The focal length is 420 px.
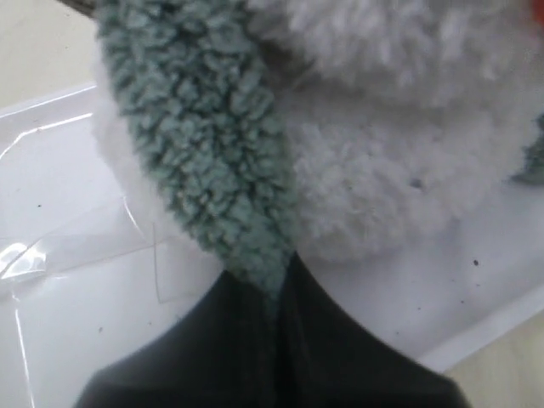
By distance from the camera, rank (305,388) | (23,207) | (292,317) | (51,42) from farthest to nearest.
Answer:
1. (51,42)
2. (23,207)
3. (292,317)
4. (305,388)

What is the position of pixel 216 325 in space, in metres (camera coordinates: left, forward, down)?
(0.009, 0.072, 0.024)

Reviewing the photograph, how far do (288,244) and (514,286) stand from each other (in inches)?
4.34

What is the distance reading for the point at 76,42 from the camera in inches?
10.04

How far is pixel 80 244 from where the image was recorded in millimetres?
177

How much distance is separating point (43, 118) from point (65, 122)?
1.1 centimetres

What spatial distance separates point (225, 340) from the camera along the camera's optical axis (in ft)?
0.220

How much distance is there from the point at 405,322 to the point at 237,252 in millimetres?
92

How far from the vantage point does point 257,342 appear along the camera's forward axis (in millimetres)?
71

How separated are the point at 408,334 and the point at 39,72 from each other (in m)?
0.233

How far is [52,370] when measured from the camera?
0.149m

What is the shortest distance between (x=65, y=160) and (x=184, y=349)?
0.167 m

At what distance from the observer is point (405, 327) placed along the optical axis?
155 millimetres

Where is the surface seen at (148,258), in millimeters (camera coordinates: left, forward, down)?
(50, 172, 30)

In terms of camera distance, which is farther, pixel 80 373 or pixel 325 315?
pixel 80 373

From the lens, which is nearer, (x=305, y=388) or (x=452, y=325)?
(x=305, y=388)

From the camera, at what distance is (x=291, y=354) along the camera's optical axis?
0.208 feet

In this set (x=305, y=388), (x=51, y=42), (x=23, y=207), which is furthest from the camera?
(x=51, y=42)

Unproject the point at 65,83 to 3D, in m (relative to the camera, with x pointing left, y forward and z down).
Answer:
(0.114, 0.234, -0.056)

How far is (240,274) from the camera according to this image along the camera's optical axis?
0.093m

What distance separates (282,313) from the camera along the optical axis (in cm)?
8.0

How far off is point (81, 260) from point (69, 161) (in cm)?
5.5

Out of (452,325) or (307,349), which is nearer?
(307,349)
